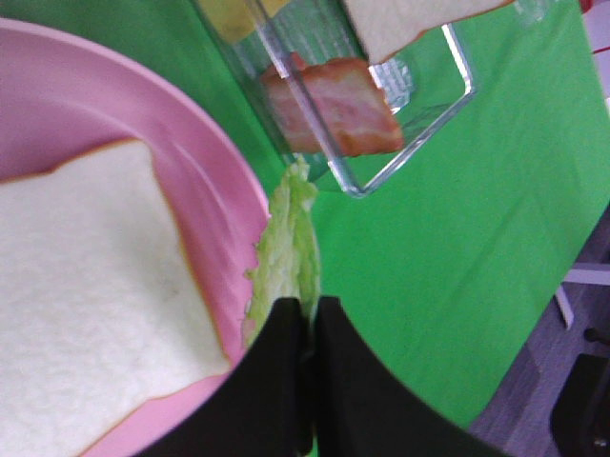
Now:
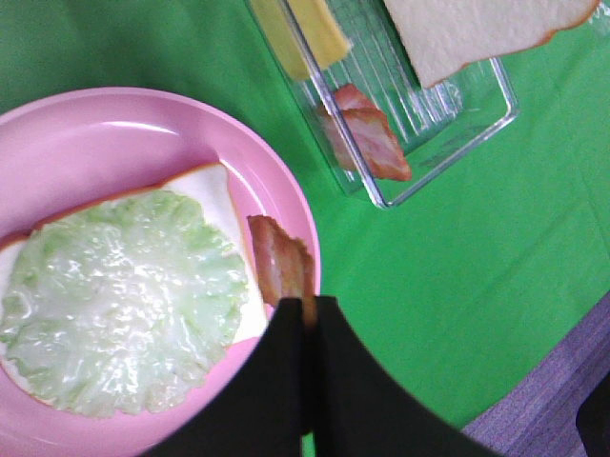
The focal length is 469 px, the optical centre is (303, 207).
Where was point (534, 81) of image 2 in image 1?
[475, 66]
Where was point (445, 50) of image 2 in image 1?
[400, 15]
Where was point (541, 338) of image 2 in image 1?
[509, 341]
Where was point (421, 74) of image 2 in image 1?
[370, 47]
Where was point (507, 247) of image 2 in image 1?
[468, 243]
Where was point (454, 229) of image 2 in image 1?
[417, 226]
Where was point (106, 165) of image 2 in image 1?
out of view
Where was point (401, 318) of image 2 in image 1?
[372, 334]
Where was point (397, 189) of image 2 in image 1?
[367, 172]
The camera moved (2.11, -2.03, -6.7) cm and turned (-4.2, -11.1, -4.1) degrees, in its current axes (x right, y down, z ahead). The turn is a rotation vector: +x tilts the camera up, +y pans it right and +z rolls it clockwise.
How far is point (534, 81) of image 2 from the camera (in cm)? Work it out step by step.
In image 1: (475, 66)
Lens distortion: small
Without the rotation = (475, 66) rotated by (4.2, 11.1, 4.1) degrees = (607, 29)
Parallax in x = 607 - 534 = 73 px
Pixels from centre = 607 - 303 = 304 px
Depth = (focal length * move right - pixels from centre * move ahead) / parallax = (469 * 2.11 - 304 * (-6.7)) / 73 = (989.59 - (-2036.8)) / 73 = 3026.39 / 73 = 41.5 cm
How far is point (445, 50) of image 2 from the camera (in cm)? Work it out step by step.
In image 1: (400, 15)
Lens distortion: small
Without the rotation = (400, 15) rotated by (4.2, 11.1, 4.1) degrees = (522, -29)
Parallax in y = -29 - 50 = -79 px
Pixels from centre = -29 - 207 = -236 px
Depth = (focal length * move down - pixels from centre * move ahead) / parallax = (469 * (-2.03) - (-236) * (-6.7)) / (-79) = (-952.07 - 1581.2) / (-79) = -2533.27 / (-79) = 32.1 cm
